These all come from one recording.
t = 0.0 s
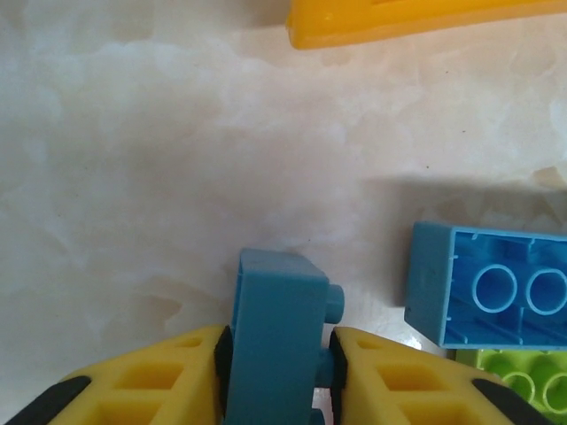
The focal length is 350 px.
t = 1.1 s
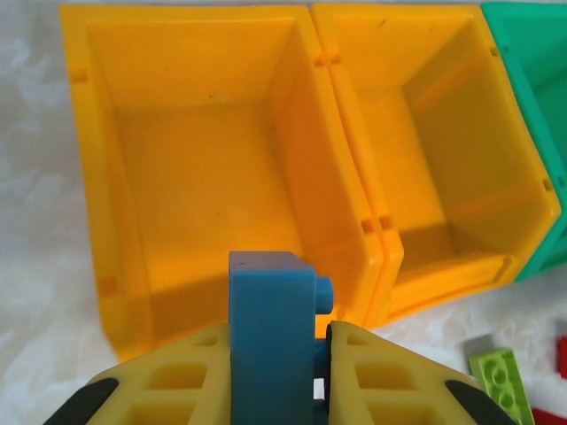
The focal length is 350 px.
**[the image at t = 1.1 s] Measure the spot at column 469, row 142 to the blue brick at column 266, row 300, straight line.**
8.9 in

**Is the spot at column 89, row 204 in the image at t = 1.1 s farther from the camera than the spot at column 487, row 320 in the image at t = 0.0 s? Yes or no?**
yes

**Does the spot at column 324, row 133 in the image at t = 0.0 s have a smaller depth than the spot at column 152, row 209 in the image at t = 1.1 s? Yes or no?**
yes

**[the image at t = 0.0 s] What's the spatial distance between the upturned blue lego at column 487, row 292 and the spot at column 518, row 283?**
0.3 in

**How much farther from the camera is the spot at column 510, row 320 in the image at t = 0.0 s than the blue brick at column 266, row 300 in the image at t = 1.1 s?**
0.9 in

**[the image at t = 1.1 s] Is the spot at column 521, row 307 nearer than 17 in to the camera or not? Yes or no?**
yes

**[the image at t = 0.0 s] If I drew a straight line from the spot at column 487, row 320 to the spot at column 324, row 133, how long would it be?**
2.8 in

